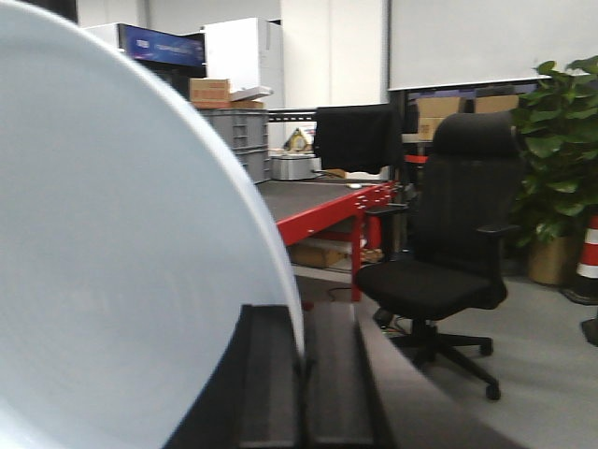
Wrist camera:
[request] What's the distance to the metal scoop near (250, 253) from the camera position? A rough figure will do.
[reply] I can't find the metal scoop in this picture.
